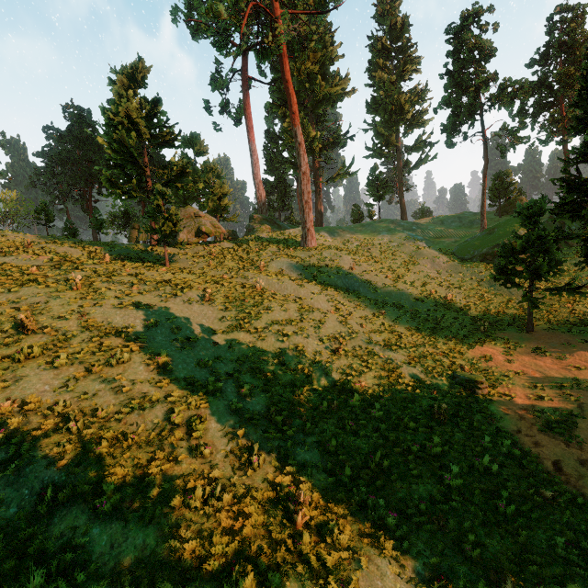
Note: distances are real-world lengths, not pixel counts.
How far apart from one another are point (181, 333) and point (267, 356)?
165 inches

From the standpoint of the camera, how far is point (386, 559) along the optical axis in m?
6.13

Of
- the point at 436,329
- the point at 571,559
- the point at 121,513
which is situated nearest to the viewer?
the point at 121,513

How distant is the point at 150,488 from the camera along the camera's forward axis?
22.0 ft

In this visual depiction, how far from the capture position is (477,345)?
19.1m

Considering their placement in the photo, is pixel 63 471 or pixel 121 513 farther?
pixel 63 471

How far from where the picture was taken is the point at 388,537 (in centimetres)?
660

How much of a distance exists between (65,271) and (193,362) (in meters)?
10.5

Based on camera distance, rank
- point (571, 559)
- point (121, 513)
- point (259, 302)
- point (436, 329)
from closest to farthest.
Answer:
point (121, 513) < point (571, 559) < point (259, 302) < point (436, 329)

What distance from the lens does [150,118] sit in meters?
26.8

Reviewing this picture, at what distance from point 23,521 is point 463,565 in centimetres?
921

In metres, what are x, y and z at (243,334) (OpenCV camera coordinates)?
(-2.62, 2.14, 15.37)

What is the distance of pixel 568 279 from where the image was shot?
2488 cm

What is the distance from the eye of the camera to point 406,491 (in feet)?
27.4

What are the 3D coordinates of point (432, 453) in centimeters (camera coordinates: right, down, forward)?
(457, 527, 972)

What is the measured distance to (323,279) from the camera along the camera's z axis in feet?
82.8

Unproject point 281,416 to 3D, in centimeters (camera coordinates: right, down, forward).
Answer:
(-43, 428, 1027)

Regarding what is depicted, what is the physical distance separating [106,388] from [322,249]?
79.0ft

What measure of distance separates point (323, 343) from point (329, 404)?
15.4ft

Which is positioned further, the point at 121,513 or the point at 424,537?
the point at 424,537

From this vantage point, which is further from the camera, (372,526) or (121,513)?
(372,526)

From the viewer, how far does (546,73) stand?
35.3m

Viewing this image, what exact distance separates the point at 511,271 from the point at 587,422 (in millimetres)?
10760
